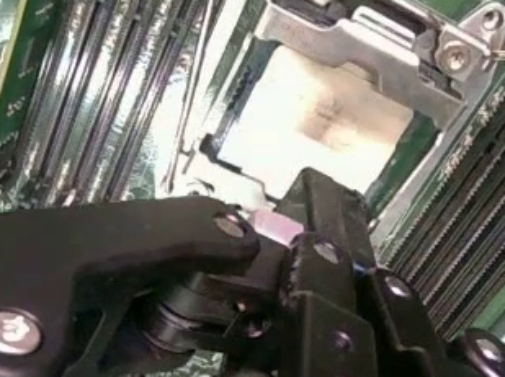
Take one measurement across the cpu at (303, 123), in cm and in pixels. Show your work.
Actual size: about 4.3 cm
Endpoints: (253, 94), (379, 169)
Size in pixels = sqrt((379 - 253)^2 + (169 - 94)^2) = 147 px
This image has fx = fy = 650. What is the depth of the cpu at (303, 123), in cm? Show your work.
Depth = focal length * actual size / size in pixels = 650 * 4.3 / 147 = 19.0 cm
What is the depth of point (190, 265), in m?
0.102
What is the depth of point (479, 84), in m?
0.183
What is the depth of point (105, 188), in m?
0.202
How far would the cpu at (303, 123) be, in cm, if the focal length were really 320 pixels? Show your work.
Depth = focal length * actual size / size in pixels = 320 * 4.3 / 147 = 9.4 cm
